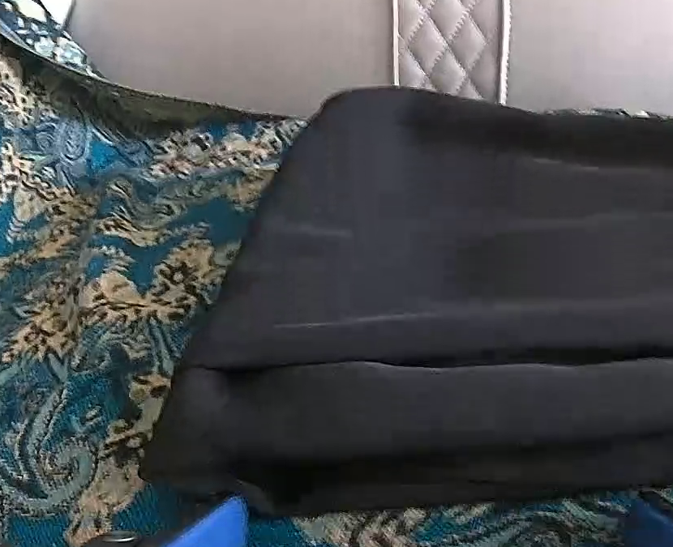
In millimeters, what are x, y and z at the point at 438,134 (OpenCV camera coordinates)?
(49, -70, 294)

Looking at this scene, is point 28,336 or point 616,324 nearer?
point 616,324

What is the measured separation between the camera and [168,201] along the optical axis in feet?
1.175

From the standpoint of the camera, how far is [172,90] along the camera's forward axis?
1.535 feet

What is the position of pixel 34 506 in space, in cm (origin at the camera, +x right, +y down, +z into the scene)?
(-9.4, 6.5, 15.6)

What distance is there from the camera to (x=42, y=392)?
0.662ft

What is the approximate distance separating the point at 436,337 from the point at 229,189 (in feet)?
0.764

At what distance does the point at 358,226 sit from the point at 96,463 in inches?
5.03

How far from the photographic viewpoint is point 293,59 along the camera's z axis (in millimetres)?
445

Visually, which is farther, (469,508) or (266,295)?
(266,295)

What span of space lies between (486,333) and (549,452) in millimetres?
37

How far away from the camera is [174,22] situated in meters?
0.458

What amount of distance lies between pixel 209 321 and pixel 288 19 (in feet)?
1.089

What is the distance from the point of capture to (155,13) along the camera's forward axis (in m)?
0.462

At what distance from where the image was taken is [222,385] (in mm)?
159

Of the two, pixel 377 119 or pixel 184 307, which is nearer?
pixel 184 307

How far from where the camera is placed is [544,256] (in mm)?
210

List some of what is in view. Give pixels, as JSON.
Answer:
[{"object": "pants", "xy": [573, 297]}]
